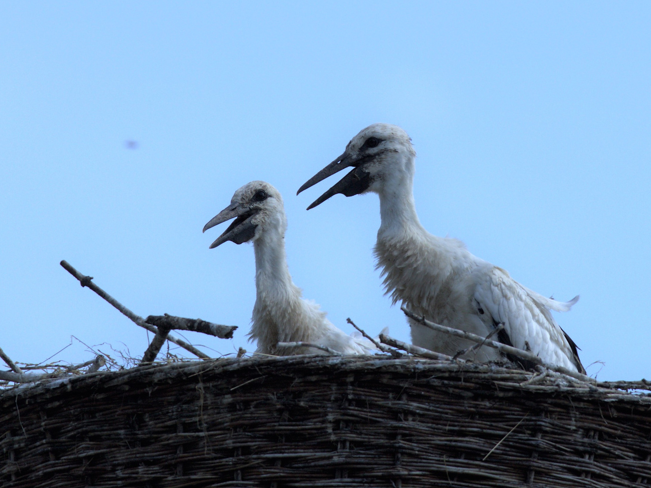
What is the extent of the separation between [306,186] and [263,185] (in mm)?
604

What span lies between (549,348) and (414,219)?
115cm

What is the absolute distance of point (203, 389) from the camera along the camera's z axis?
24.8 feet

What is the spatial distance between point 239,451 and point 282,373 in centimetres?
35

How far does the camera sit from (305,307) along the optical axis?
38.0 feet

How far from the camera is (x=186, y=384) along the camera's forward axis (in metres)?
7.62

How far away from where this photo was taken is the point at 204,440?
7468 millimetres

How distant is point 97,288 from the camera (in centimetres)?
906

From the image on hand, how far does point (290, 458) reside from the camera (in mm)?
7318

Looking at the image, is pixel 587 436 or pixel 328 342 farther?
pixel 328 342

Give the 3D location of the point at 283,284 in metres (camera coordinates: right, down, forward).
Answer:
(-0.26, 0.25, 11.64)

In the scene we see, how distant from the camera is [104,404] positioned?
25.6 feet

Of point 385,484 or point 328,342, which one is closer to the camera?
point 385,484

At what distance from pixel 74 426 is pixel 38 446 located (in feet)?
0.83

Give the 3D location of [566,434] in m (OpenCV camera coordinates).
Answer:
(0.95, 0.76, 7.47)

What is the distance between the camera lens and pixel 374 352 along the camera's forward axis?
11.9m

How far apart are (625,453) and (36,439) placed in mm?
2492

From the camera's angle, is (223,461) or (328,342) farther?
(328,342)

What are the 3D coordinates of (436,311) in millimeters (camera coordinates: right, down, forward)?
(634, 385, 10809)

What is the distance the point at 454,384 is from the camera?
7376 mm

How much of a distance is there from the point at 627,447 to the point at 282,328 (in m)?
3.98
